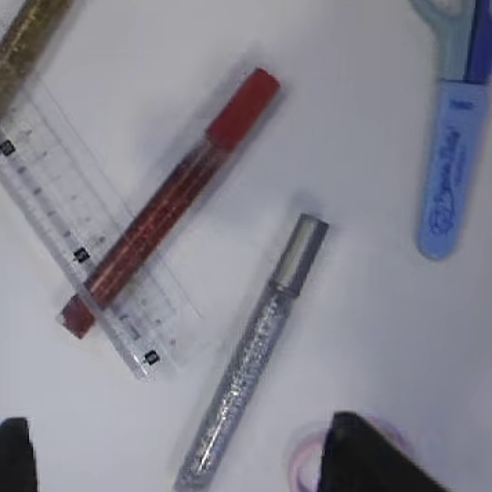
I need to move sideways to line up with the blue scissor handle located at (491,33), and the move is 12.5 cm to the right.
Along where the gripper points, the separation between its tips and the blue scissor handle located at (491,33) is 17.9 cm.
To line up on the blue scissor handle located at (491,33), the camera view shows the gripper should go up.
